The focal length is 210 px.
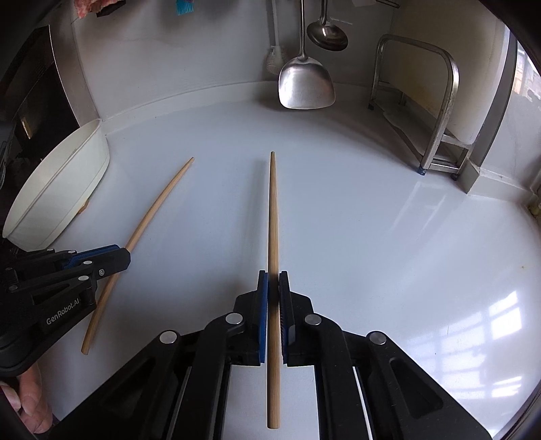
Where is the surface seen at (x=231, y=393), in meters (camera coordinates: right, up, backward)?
(-0.026, -0.106, -0.103)

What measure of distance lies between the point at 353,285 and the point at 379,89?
1.262 feet

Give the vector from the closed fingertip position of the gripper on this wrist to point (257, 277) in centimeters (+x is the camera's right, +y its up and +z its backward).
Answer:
(-1.2, 0.2, -2.3)

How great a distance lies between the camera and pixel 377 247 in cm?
16.0

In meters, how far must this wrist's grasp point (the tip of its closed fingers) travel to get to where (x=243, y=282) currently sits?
0.030

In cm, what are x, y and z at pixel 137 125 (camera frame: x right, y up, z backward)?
(-31.7, 25.1, -37.3)

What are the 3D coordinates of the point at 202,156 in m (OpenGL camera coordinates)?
(-0.090, 0.097, -0.250)

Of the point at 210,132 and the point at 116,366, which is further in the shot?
the point at 210,132

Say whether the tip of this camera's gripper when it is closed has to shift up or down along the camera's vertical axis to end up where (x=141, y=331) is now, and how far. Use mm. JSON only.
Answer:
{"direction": "down", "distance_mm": 43}

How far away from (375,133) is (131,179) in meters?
0.372

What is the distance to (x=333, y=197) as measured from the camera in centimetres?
19.5

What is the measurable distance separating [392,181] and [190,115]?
1.235ft

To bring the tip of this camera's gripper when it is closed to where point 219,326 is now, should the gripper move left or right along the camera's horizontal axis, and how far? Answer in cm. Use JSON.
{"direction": "left", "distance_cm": 2.0}

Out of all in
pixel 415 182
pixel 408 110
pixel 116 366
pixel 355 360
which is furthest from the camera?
pixel 408 110

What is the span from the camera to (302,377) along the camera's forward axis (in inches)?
4.28

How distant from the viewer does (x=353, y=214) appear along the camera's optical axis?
0.182 m

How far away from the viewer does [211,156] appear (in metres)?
0.249

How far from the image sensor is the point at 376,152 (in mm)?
240

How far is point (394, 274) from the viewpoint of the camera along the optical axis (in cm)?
14.5

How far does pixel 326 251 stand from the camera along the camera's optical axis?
0.530ft

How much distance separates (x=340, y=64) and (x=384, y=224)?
338mm

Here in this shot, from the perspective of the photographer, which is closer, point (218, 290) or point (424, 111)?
point (218, 290)

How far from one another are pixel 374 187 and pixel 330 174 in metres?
0.051

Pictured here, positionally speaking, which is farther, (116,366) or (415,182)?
(415,182)

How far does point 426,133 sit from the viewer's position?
23.8cm

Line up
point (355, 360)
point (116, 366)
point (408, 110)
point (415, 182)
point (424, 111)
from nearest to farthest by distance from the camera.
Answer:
1. point (355, 360)
2. point (116, 366)
3. point (415, 182)
4. point (424, 111)
5. point (408, 110)

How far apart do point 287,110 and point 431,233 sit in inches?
11.69
